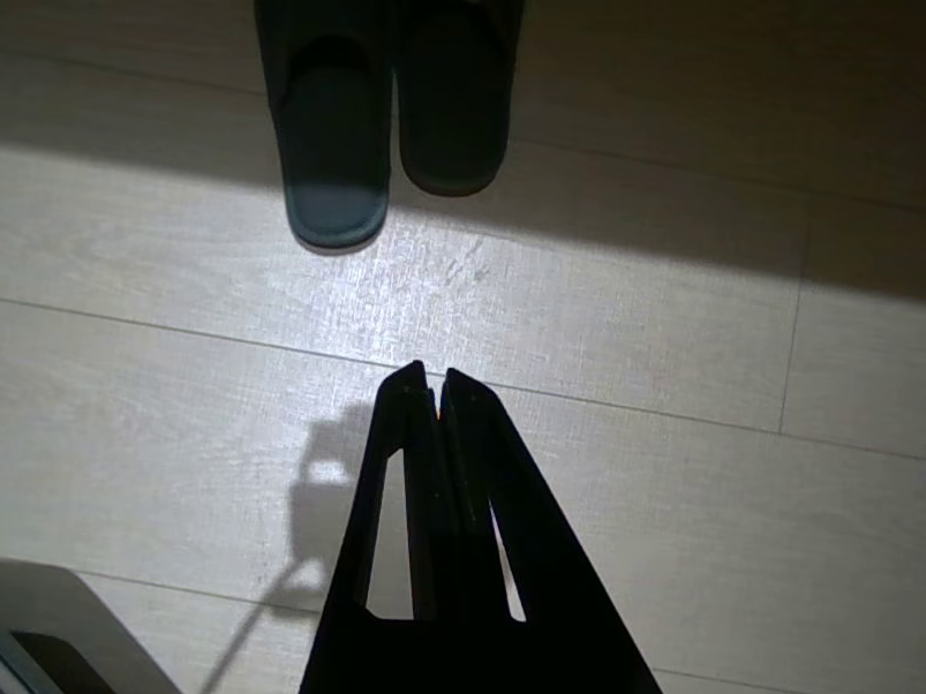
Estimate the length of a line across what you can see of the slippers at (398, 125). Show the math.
True span ≈ 18.1 cm
Edges: (273, 125), (510, 125)
Span in pixels = 510 - 273 = 237 px
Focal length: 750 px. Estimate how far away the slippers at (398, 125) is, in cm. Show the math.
Distance = focal length × true span / span in pixels = 750 × 18.1 / 237 = 57.3 cm
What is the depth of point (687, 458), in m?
0.577
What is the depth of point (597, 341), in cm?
58.1
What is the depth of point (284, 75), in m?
0.556
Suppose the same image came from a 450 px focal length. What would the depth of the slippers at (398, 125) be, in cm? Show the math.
Distance = focal length × true span / span in pixels = 450 × 18.1 / 237 = 34.4 cm
